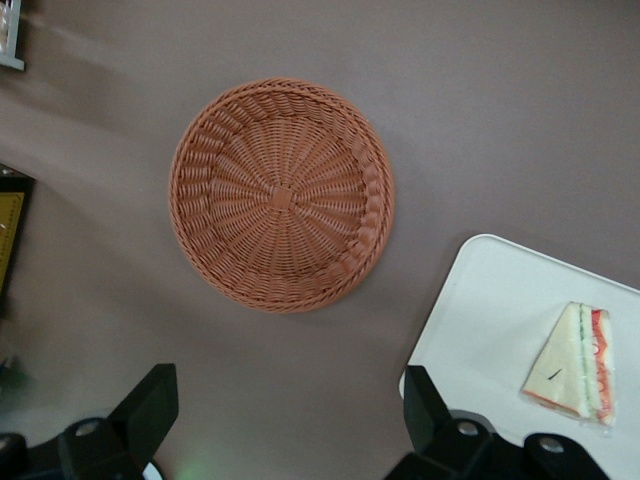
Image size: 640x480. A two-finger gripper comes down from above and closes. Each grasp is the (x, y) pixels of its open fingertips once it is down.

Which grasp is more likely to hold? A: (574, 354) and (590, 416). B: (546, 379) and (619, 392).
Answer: B

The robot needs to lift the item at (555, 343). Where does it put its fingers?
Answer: [[545, 392], [621, 394]]

